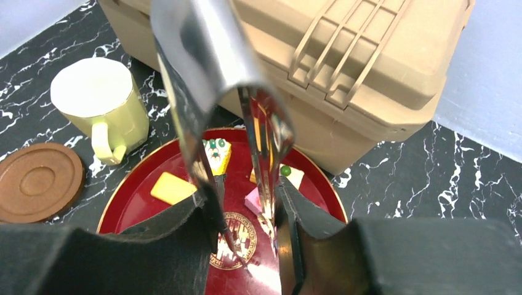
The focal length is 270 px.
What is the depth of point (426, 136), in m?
0.443
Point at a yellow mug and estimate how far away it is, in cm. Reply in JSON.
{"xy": [95, 92], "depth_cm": 28.7}
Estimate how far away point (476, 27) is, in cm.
35.2
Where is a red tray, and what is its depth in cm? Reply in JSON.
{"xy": [133, 206], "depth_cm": 34.2}
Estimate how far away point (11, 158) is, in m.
0.347
